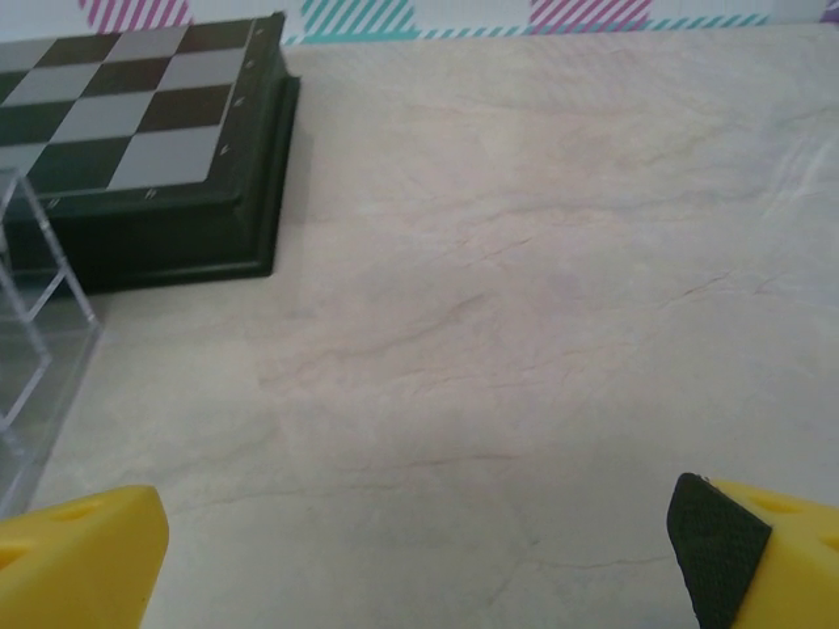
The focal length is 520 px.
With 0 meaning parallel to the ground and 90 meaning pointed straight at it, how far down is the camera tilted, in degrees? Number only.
51
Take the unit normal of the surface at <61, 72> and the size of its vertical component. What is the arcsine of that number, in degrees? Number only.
88
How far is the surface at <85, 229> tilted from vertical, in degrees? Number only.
2
